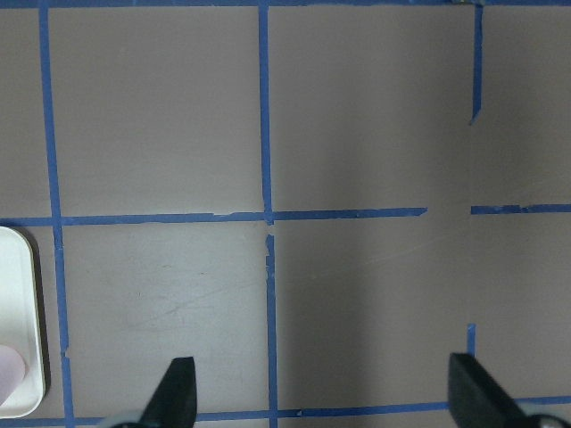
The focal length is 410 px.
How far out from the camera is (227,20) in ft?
1.52

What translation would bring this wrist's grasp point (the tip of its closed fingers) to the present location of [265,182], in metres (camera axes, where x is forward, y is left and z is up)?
(0.319, 0.039, 0.096)

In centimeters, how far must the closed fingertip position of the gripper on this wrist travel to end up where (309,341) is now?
34.9

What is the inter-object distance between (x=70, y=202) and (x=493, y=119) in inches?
19.61

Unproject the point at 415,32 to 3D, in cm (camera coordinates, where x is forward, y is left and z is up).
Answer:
(47.1, -14.5, 20.9)

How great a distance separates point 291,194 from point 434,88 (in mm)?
205

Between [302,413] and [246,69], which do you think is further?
[302,413]

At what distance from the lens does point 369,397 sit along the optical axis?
1.657ft

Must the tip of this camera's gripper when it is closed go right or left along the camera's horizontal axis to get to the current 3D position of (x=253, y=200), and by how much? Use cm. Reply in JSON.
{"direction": "left", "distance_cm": 5.2}

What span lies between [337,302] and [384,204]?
0.424ft

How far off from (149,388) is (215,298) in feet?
0.44

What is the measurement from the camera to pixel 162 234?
1.572 ft

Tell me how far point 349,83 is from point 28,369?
0.50m

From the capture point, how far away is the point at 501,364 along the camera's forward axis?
0.51 m

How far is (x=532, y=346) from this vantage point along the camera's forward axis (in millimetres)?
508

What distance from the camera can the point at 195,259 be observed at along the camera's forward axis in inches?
19.03

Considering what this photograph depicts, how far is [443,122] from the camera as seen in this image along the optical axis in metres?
0.48

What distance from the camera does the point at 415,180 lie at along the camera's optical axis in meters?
0.48

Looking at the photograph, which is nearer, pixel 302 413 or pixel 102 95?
pixel 102 95

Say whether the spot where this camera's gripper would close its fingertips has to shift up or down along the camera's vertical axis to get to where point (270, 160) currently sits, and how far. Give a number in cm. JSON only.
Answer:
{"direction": "up", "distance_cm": 12.2}

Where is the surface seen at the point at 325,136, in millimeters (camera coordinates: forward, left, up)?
(477, -43, 91)

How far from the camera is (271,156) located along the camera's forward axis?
47.7 cm

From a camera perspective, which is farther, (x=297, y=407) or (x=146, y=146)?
(x=297, y=407)

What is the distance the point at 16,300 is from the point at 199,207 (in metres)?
0.24

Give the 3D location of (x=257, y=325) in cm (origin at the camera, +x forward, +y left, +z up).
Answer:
(49.3, 3.6, -13.1)
